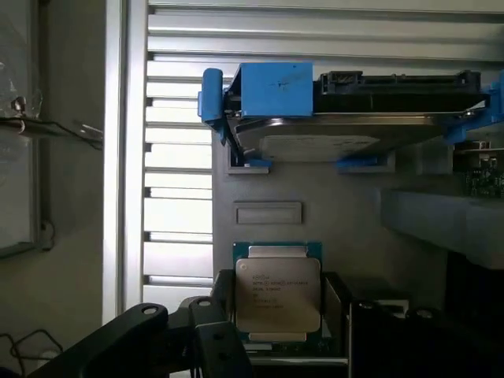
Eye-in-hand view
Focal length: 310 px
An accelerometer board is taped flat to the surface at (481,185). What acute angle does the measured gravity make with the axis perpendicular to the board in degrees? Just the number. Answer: 88
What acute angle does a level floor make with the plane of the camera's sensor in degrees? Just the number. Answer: 3
